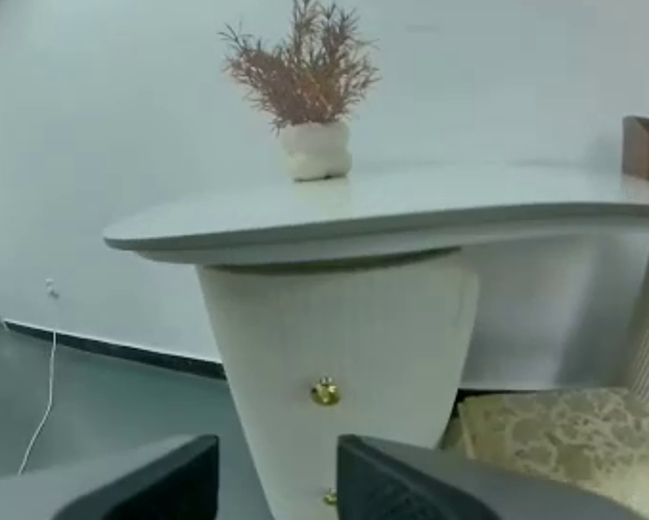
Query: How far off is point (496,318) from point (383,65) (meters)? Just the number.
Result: 0.703
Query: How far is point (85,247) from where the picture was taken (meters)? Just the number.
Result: 0.974
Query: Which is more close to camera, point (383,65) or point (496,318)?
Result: point (383,65)
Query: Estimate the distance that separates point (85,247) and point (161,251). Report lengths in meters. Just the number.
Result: 1.227
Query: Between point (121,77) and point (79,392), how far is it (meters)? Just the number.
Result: 1.298
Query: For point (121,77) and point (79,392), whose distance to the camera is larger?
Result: point (79,392)
